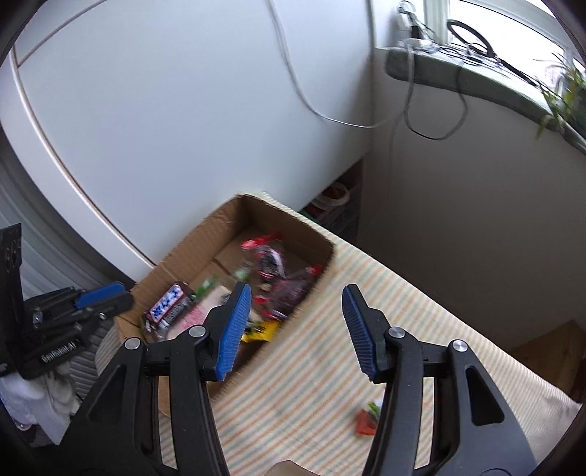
ok so the spot at column 397, row 218 and the spot at column 218, row 188, which one is further away from the camera in this shot
The spot at column 397, row 218
Is the spot at column 471, row 306 in front of the spot at column 421, row 167, as seen from the camera? (Y/N)
N
Measure how far the spot at column 397, row 218 and the spot at column 471, row 306 are from each other.
46.2cm
Which lies at a shorter distance from the camera: the spot at column 139, row 144 or the spot at column 379, row 235?
The spot at column 139, row 144
Find the real distance, not the image one, between the spot at column 310, row 172 and the spot at column 421, row 167.
30.0cm
depth of the spot at column 310, row 172
48.3cm
